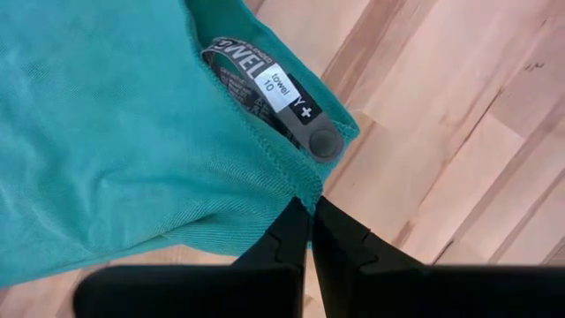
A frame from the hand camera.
depth reading for the towel seen at <132, 132> (m): 0.224
the point at <182, 147> compared to the point at <499, 261>, nearer: point at <182, 147>
lens-to-point at <11, 130> distance (m): 0.226
the point at <400, 103> depth from viewpoint (m): 0.237
the point at <492, 27> depth (from camera) (m): 0.229
real distance the point at <11, 130> to the towel seen at <132, 132> (m): 0.099
the point at <351, 194> depth from viewpoint (m): 0.250
sensor-to-point at <534, 173> distance (m): 0.252
